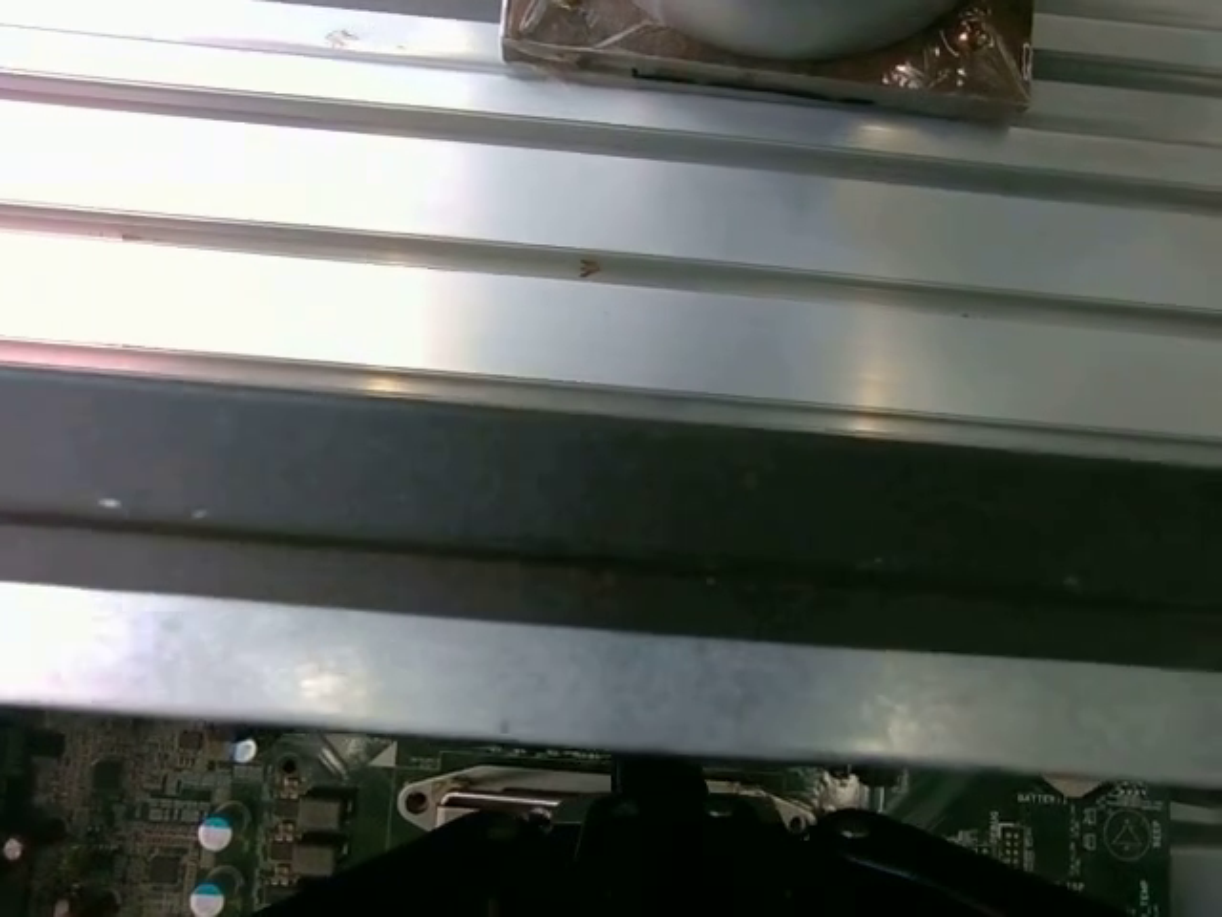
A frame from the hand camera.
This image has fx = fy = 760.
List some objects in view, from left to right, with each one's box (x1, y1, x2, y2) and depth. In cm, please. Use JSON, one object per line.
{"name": "green circuit board", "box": [0, 714, 1170, 917], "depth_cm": 18.0}
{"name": "brown plastic-wrapped box", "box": [502, 0, 1033, 120], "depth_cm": 22.6}

